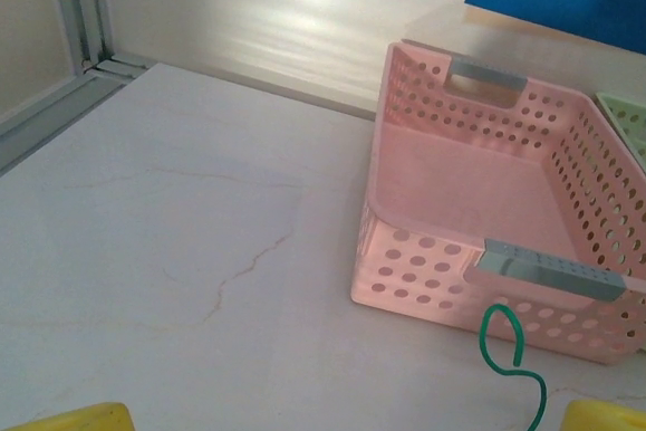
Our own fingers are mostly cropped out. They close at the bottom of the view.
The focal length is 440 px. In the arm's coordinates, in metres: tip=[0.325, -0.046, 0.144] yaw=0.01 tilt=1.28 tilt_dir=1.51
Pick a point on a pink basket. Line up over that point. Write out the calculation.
Pink basket: pixel (430, 273)
Spot straight below the gripper: below the picture
Gap right in the picture ≈ 0.067 m
Gap up in the picture ≈ 0.136 m
Picture right, in the arm's axes = (cos(yaw), sin(yaw)) = (cos(0.01), sin(0.01)) = (1.000, 0.010)
Picture up, in the arm's axes = (-sin(yaw), cos(yaw)) = (-0.010, 1.000)
Move = gap right · picture right + gap up · picture up = 0.067 · (1.000, 0.010) + 0.136 · (-0.010, 1.000) = (0.066, 0.137) m
Target = tip + move = (0.325, -0.046) + (0.066, 0.137) = (0.391, 0.091) m
Length of the move = √(0.066² + 0.137²) = 0.152 m
Lined up already (within 0.02 m)? 0.152 ≥ 0.02, so no
